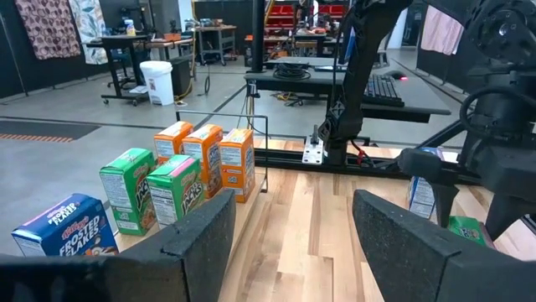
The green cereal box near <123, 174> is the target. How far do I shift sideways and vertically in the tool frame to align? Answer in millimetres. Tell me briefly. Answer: Go 219 millimetres left and 104 millimetres down.
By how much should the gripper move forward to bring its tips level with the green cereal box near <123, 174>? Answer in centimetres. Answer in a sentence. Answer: The approach-axis offset between the TCP and the green cereal box near <123, 174> is 25.2 centimetres.
